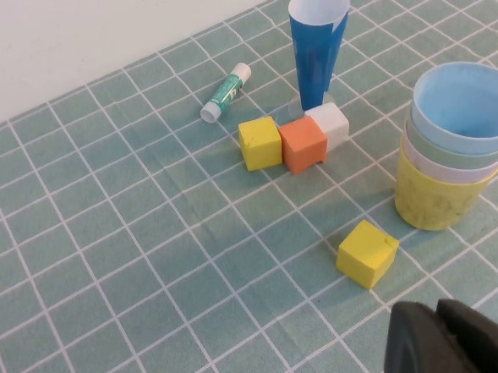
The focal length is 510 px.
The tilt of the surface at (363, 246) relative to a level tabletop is 1°.
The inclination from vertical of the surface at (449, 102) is 9°.
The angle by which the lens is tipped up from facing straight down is 38°.
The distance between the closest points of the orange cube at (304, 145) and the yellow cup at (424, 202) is 73 mm.
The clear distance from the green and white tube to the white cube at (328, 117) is 90 mm.
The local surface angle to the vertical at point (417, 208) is 8°.
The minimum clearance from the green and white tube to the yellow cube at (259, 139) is 50 mm.
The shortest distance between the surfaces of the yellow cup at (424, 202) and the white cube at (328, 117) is 82 mm.
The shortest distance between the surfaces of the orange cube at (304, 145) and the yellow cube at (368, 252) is 94 mm.
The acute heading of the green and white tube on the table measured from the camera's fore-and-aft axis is 36°.
